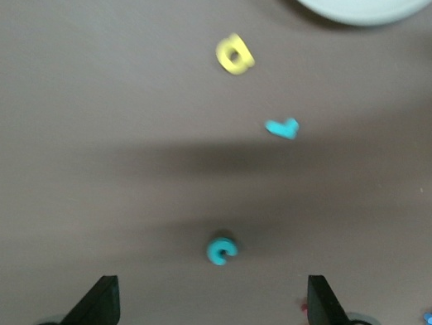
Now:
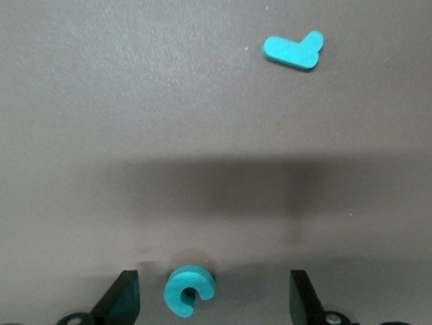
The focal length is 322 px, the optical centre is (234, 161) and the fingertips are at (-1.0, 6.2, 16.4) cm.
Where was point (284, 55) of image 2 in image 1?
[278, 132]
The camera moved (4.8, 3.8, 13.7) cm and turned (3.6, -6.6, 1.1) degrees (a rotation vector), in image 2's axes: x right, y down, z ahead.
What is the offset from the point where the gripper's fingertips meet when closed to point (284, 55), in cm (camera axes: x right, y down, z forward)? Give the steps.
Same point in image 1: (278, 132)
Lens distortion: small
Corrected for the turn = (278, 132) rotated by (-3.6, 6.6, -1.1) degrees = (316, 151)
Disparity in y = 151 − 55 = 96 px
Pixels from centre = 151 − 161 = -10 px
Depth = (focal length × move down − pixels from centre × move ahead) ÷ disparity = (322 × 3.8 − (-10) × 13.7) ÷ 96 = (1223.6 − (-137)) ÷ 96 = 1360.6 ÷ 96 = 14.2 cm
Right of the camera = (x − centre x) × depth ÷ focal length = (284 − 234) × 14.2 ÷ 322 = 2.2 cm
Down from the camera = (y − centre y) × depth ÷ focal length = (55 − 161) × 14.2 ÷ 322 = -4.7 cm
Offset = (right, down, depth) − fingertips = (2.2, -4.7, 14.2) − (-1.0, 6.2, 16.4) = (3.2, -10.9, -2.2) cm
If I closed now, would that point be between the fingertips? no
